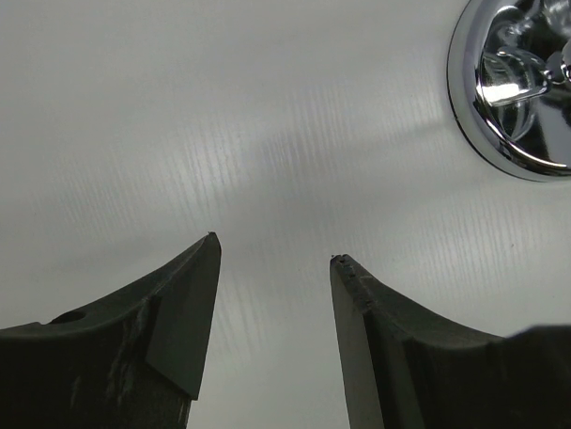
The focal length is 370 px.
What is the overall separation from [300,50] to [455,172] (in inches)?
5.07

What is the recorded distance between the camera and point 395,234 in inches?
9.75

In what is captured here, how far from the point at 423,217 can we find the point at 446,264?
0.038 meters

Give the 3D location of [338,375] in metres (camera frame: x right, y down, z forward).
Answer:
(0.038, 0.115, 0.260)

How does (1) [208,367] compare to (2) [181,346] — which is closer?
(2) [181,346]

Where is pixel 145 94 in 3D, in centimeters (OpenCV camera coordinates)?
(-8.7, -7.4, 22.7)

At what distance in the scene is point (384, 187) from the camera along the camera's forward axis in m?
0.243

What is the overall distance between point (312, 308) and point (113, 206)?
0.147 metres

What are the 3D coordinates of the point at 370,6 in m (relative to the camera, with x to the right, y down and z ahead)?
(0.053, -0.129, 0.227)

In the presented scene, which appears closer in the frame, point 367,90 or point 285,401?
point 367,90

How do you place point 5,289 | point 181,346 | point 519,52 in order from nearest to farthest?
point 181,346, point 519,52, point 5,289

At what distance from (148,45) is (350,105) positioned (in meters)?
0.130

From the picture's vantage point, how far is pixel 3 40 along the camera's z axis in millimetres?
218

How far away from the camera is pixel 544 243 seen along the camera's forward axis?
0.255m

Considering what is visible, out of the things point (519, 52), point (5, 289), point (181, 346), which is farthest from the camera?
point (5, 289)

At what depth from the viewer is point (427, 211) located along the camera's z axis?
247mm

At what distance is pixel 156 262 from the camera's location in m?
0.241

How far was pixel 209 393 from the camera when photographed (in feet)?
0.838

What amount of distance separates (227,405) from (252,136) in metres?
0.187

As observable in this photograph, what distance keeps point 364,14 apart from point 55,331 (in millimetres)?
236

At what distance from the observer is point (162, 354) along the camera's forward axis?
8.9 centimetres

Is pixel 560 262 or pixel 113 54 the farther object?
pixel 560 262

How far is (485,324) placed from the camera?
0.856 feet
